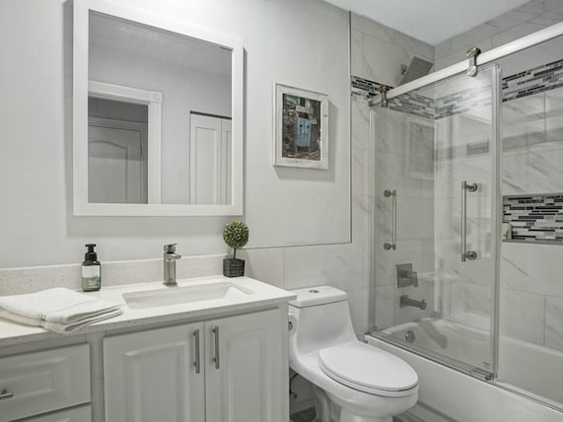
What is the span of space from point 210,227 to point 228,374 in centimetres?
71

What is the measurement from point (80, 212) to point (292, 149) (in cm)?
106

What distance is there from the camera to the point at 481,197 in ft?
5.53

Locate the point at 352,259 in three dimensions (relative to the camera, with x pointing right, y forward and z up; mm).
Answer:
(452, 2173, -310)

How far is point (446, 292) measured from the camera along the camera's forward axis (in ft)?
6.31

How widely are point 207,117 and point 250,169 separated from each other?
0.33 m

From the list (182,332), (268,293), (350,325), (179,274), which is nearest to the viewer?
(182,332)

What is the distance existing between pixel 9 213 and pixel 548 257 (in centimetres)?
263

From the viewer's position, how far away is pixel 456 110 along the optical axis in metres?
1.83

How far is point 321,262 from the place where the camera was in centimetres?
203

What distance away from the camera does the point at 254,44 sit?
181 centimetres

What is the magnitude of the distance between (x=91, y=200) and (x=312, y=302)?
3.68ft

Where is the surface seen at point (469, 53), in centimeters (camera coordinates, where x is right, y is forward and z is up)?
(92, 165, 77)

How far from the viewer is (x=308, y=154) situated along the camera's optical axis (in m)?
1.98

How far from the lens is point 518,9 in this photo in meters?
2.08

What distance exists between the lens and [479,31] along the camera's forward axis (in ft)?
7.53

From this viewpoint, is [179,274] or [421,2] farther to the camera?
[421,2]

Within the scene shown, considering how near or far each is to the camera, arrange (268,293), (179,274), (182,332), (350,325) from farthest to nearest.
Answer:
1. (350,325)
2. (179,274)
3. (268,293)
4. (182,332)

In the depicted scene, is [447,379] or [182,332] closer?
[182,332]

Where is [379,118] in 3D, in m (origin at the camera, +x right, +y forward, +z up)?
(0.63, 2.21, 0.60)

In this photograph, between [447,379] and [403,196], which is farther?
[403,196]

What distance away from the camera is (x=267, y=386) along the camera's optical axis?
1.28 metres

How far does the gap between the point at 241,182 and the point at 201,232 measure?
0.31m
